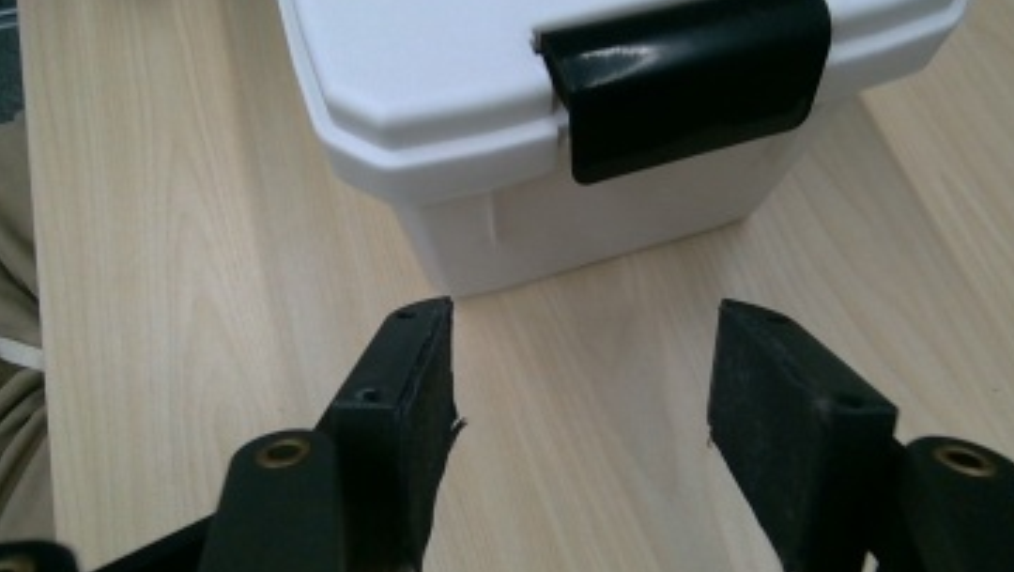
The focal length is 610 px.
Question: Is the black latch broader than 2 centimetres?
Options: No | Yes
Answer: Yes

Question: Please state how far the lid at 429,94 has to travel left/right, up/down and forward/back, in directions relative to the camera, to get to the black latch at 688,80.
Options: right 6.0 centimetres, up 0.5 centimetres and forward 0.5 centimetres | left 6.0 centimetres, up 0.5 centimetres and forward 0.5 centimetres
Answer: right 6.0 centimetres, up 0.5 centimetres and forward 0.5 centimetres

